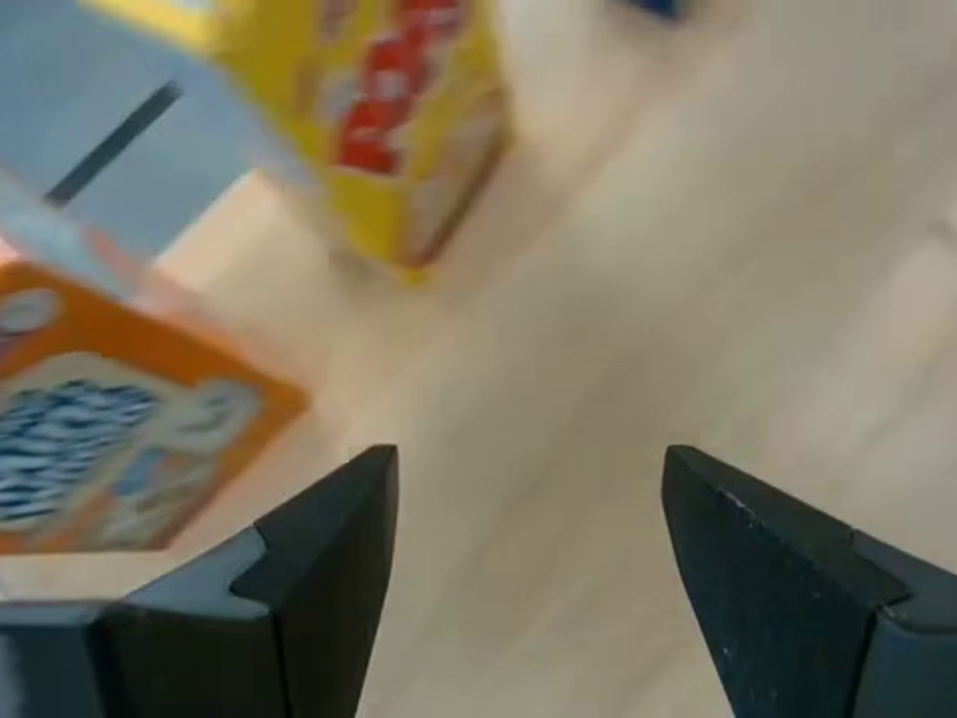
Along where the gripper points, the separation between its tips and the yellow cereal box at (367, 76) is 6 centimeters.
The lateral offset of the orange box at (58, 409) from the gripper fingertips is 10 centimeters to the left.
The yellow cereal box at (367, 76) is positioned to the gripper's left.
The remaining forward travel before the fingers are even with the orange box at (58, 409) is 2 centimeters.
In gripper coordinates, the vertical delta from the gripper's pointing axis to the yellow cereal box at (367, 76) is 7 centimeters up.
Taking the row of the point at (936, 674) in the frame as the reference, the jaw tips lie above it.
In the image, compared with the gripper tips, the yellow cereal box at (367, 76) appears higher.
